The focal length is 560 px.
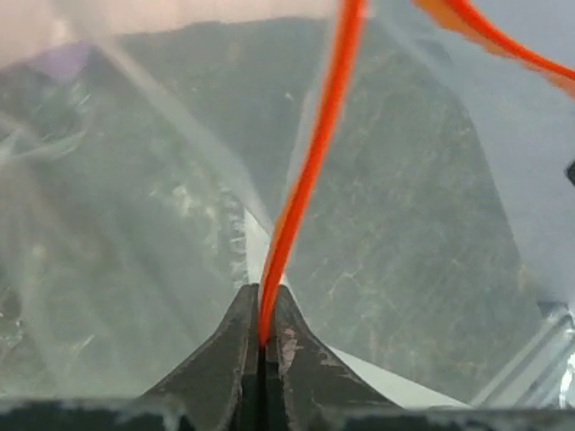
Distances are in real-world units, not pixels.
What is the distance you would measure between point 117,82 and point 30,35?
6.0 centimetres

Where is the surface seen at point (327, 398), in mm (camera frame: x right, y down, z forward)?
(6, 25, 78)

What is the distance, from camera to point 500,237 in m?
0.603

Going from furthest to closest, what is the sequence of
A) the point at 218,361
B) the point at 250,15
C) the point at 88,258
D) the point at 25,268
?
the point at 250,15
the point at 88,258
the point at 25,268
the point at 218,361

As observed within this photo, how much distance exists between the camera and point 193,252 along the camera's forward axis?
382 millimetres

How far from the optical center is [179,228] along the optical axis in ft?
1.243

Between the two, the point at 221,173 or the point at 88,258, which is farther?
the point at 221,173

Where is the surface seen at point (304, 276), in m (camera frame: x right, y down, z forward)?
(0.013, 0.047, 0.436)

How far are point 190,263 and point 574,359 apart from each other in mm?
504

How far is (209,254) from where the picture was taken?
1.280ft

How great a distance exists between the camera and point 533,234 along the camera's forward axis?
0.631 m

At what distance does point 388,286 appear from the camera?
19.31 inches

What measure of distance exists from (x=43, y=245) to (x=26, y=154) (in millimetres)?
54

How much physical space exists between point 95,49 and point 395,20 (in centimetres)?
30.7

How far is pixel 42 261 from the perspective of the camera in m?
0.323

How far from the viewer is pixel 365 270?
47.6 centimetres

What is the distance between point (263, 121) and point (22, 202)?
0.617ft

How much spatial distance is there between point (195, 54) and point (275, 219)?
5.32 inches

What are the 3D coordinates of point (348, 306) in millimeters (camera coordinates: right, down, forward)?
(49, 74, 459)

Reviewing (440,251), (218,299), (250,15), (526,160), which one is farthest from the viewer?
(526,160)

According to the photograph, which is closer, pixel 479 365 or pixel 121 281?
pixel 121 281

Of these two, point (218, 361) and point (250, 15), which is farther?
point (250, 15)

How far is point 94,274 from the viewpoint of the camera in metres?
0.339
